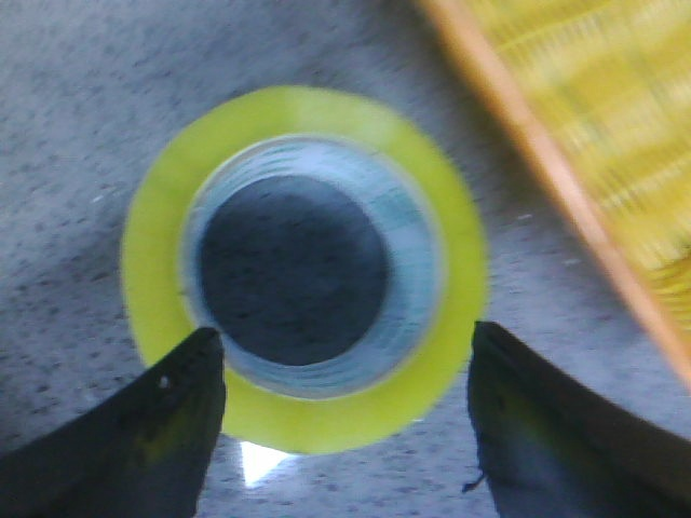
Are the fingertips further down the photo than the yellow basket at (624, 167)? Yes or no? yes
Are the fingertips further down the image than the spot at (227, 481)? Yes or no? no
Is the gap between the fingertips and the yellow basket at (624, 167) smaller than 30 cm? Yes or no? yes
